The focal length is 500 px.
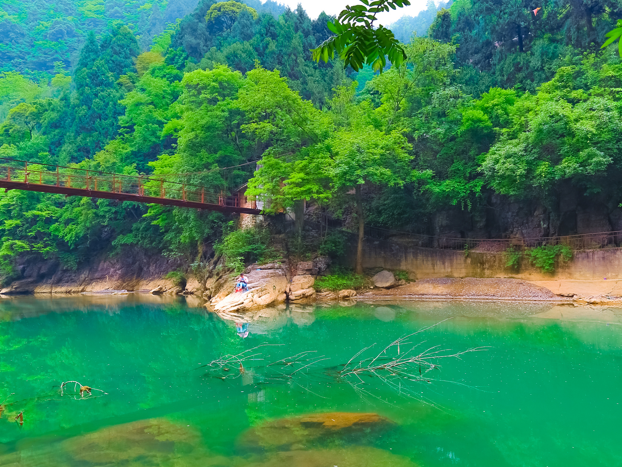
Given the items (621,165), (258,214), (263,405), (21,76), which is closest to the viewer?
(263,405)

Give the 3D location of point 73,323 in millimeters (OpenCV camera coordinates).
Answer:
(-7525, 2842, 16102)

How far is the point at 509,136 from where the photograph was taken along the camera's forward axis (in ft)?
62.9

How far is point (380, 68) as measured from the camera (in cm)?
190

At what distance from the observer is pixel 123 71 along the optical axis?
39.6 meters

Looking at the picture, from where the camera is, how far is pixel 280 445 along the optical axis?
17.5ft

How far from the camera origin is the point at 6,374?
31.0 feet

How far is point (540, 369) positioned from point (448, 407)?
102 inches

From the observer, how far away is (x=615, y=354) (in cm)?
891

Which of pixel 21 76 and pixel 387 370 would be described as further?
pixel 21 76

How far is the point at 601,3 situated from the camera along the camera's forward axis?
67.8 feet

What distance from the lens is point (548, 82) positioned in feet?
63.1

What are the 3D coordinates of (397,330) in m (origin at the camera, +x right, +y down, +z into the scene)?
(2.07, 2.32, 11.89)

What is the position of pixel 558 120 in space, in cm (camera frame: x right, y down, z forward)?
(853, -389, 1695)

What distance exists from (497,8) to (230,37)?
18.6 m

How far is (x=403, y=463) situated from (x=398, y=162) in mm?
15985

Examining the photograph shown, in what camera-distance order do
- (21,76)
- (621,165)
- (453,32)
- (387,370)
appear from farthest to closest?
(21,76) > (453,32) > (621,165) > (387,370)

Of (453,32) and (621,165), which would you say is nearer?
(621,165)

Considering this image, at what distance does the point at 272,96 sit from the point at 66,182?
876 centimetres

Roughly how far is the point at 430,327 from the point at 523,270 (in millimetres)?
8825

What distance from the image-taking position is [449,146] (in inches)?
824

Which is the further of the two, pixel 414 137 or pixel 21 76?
pixel 21 76

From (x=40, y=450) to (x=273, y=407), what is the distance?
8.83ft
